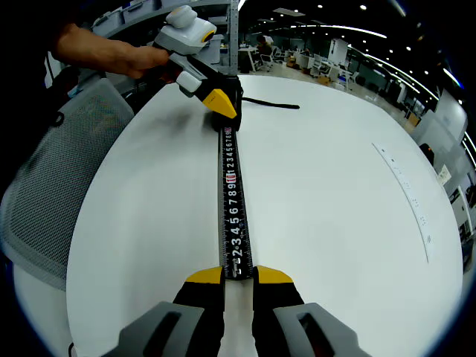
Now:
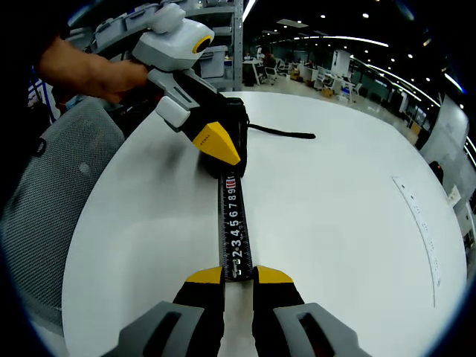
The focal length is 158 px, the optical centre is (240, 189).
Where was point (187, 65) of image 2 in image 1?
[195, 51]
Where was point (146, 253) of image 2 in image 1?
[161, 185]
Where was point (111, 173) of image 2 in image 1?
[126, 139]
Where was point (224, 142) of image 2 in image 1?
[225, 101]
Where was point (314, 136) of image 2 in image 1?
[300, 106]
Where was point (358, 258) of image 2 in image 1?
[340, 191]
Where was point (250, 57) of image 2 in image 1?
[245, 45]
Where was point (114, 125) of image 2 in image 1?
[125, 103]
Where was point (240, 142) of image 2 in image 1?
[236, 104]
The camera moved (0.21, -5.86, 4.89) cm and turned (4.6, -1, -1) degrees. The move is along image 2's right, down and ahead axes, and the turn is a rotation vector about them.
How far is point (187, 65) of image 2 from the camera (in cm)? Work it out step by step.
Same point in image 1: (195, 51)
Lens distortion: too large to triangulate
Estimated depth ≈ 14.7 cm
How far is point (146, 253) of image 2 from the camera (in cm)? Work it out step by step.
Same point in image 1: (161, 185)
Lens distortion: too large to triangulate
Estimated depth ≈ 13.3 cm
